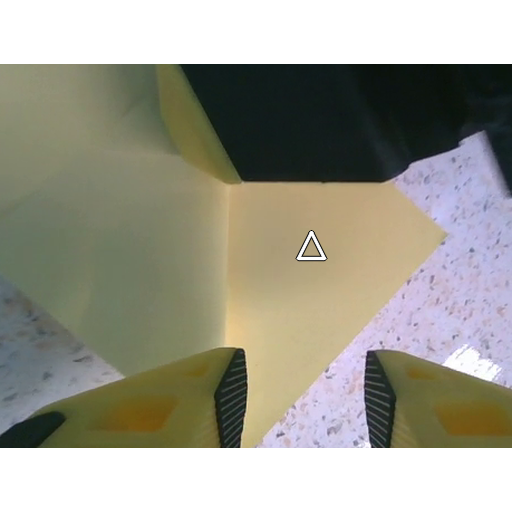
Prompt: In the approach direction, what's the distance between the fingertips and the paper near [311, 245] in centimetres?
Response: 6.2

